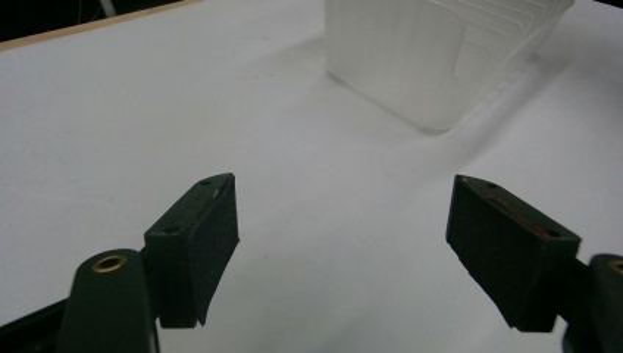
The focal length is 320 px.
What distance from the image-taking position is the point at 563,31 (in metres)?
0.375

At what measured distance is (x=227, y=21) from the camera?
13.84 inches

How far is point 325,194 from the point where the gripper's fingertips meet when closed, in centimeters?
9.3

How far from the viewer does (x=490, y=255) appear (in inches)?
3.29

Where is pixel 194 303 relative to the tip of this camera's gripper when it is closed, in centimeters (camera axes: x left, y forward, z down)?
(3.5, -4.3, 2.1)

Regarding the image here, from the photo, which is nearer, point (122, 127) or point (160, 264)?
point (160, 264)

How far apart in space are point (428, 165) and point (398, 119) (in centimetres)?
4.9

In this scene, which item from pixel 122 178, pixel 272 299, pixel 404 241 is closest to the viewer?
pixel 272 299

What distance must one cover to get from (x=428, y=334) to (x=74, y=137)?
26.6cm

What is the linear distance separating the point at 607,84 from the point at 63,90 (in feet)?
1.629

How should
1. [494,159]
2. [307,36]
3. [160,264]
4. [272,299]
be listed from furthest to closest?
[307,36], [494,159], [272,299], [160,264]

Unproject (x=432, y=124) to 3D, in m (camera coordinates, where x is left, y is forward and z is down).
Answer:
(-0.091, 0.240, -0.040)

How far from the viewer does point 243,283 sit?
16.8cm

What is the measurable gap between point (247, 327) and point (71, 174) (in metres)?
0.159

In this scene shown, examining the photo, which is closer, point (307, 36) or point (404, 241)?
point (404, 241)

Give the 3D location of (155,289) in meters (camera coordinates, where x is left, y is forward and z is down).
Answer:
(0.034, 0.068, 0.024)

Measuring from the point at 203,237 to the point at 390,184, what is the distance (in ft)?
0.527

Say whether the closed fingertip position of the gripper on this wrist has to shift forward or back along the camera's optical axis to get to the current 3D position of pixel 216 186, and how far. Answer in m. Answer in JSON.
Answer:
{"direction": "back", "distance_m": 0.024}

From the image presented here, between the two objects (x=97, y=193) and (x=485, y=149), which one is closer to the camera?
(x=97, y=193)

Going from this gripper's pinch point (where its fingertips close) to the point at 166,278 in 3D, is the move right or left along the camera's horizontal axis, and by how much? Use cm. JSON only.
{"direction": "left", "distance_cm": 4.1}

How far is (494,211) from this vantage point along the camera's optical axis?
0.081 m

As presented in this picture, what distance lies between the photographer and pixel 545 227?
0.234 ft

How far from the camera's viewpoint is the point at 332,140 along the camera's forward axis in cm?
23.9

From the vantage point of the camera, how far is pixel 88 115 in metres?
0.247

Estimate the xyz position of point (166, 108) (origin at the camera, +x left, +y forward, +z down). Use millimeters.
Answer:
(116, 255, -55)

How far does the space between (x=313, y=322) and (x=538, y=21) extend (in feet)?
0.999

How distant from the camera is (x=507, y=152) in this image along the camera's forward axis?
240 millimetres
